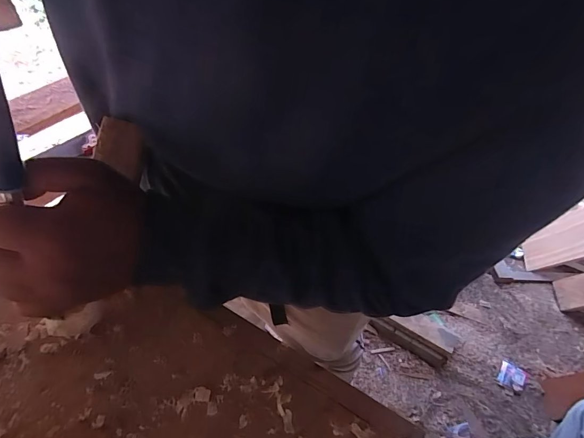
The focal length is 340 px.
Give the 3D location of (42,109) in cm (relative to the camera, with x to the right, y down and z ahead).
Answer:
(-74.2, -32.4, 100.0)

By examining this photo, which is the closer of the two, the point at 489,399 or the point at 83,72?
the point at 83,72

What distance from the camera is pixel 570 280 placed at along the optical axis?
4.363 feet

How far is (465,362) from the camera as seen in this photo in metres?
1.23

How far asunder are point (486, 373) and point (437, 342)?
0.679 ft

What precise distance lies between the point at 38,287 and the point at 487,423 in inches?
53.03

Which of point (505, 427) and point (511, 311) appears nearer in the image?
point (505, 427)

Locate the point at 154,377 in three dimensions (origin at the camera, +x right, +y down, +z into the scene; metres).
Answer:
(-0.117, 0.135, 0.284)

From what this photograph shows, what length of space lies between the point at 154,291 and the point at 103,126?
0.16 metres

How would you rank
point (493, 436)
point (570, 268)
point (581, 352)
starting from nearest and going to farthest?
point (493, 436) < point (581, 352) < point (570, 268)

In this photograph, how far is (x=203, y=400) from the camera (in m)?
0.27

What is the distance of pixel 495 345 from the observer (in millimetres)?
1270

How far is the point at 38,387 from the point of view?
10.72 inches

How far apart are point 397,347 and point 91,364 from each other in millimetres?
1157

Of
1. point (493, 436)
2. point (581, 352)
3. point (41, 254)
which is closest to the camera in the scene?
point (41, 254)

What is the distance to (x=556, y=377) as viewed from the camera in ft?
3.81

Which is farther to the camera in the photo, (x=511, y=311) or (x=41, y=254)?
(x=511, y=311)

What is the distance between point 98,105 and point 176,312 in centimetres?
20.9

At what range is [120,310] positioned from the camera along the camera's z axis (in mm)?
321

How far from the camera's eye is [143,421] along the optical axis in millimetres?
262

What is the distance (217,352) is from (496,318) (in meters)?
1.36

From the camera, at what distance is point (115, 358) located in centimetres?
29.1

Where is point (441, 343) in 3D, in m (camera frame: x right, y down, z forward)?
(0.505, 0.427, 1.183)
